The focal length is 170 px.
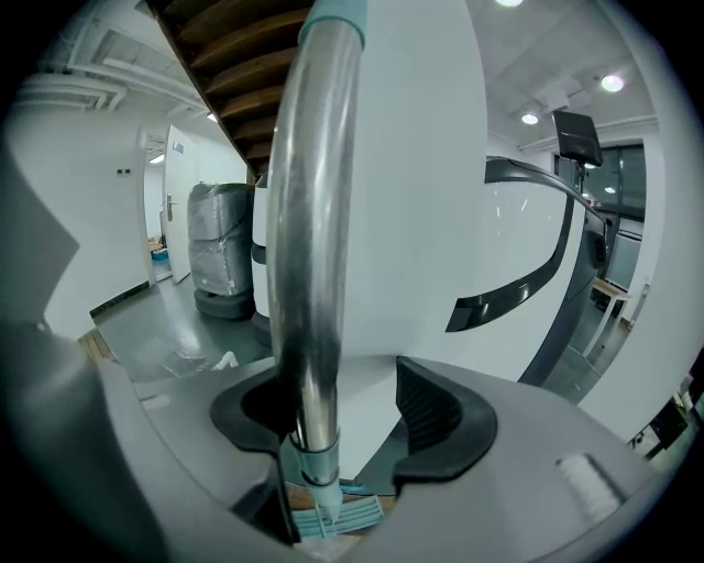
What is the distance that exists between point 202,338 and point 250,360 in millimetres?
474

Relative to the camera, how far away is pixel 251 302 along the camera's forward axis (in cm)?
119.9

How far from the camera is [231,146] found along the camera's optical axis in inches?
88.19

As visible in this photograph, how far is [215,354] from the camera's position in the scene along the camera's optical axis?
0.847m

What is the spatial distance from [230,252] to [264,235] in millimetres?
516

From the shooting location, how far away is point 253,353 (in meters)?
0.915

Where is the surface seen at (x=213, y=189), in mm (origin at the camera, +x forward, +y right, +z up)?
(879, -958, 594)

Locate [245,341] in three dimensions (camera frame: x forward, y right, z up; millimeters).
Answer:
(986, -730, -456)

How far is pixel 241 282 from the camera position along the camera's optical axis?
1146mm

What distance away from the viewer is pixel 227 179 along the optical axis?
2.381 meters

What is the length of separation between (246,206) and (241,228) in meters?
0.182

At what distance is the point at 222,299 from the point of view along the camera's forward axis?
1.099 meters

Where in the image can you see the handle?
(312, 221)

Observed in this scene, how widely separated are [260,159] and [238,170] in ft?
5.585

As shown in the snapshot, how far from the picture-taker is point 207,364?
0.769 meters
